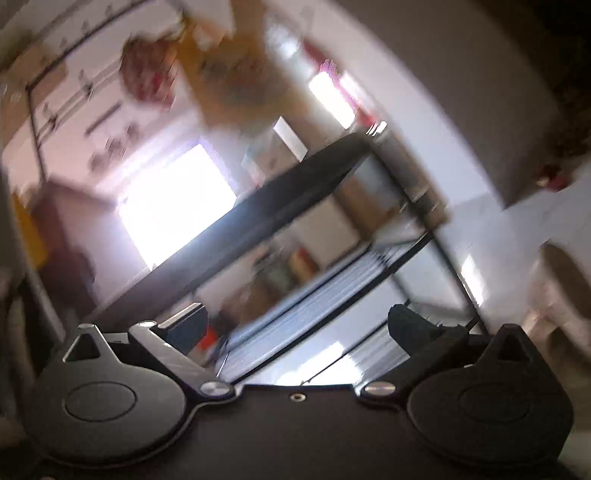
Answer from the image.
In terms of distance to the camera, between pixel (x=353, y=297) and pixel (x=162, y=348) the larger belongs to pixel (x=353, y=297).
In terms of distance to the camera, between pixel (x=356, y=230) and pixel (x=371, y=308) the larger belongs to pixel (x=356, y=230).
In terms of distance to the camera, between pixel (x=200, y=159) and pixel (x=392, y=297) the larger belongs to pixel (x=200, y=159).
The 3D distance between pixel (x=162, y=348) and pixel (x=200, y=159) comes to 3.927 m.
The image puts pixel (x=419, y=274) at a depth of 1.017 m.
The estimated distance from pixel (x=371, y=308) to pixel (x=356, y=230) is 1.828 m.
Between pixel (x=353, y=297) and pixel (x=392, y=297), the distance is 0.643 m.
